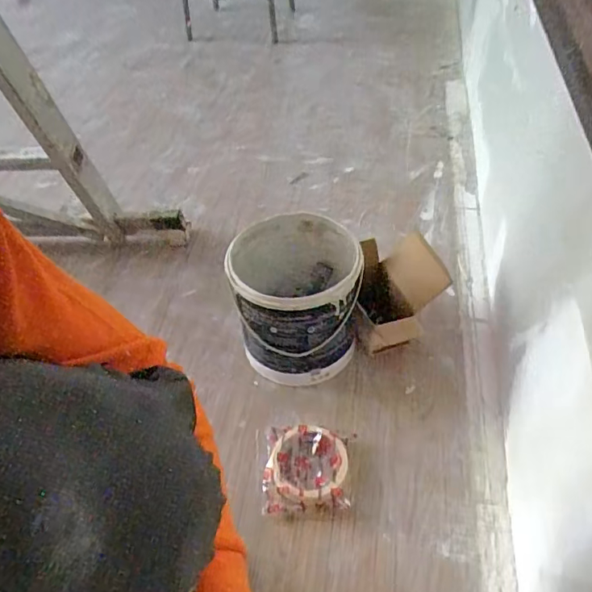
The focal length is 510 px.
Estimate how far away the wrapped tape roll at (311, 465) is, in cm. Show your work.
Edges: (304, 424), (304, 513)
True size ≈ 11.7 cm
Size in pixels = 513 - 424 = 89 px
Depth = focal length * true size / size in pixels = 510 * 11.7 / 89 = 67.0 cm
